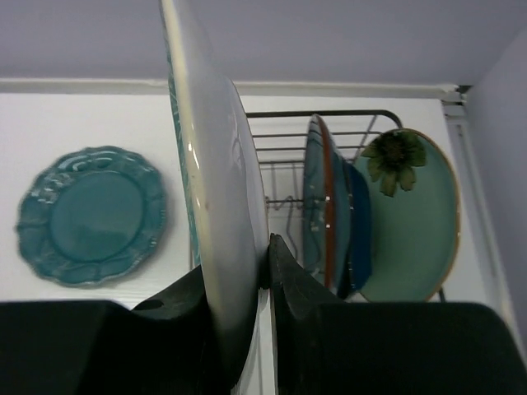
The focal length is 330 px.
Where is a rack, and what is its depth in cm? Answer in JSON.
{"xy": [354, 127], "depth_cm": 52.3}
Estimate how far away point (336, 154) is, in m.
0.273
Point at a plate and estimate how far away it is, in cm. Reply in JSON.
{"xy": [92, 218], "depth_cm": 45.5}
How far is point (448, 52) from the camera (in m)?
0.501
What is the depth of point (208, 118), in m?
0.090
